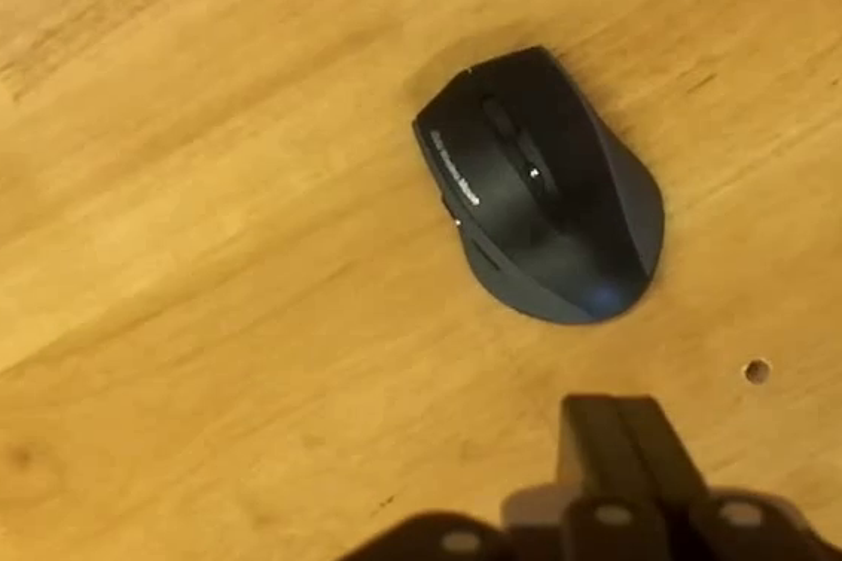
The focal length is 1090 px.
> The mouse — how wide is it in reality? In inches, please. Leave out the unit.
2.6
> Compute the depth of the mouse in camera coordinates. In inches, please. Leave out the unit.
14.5
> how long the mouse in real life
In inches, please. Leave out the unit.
4.0
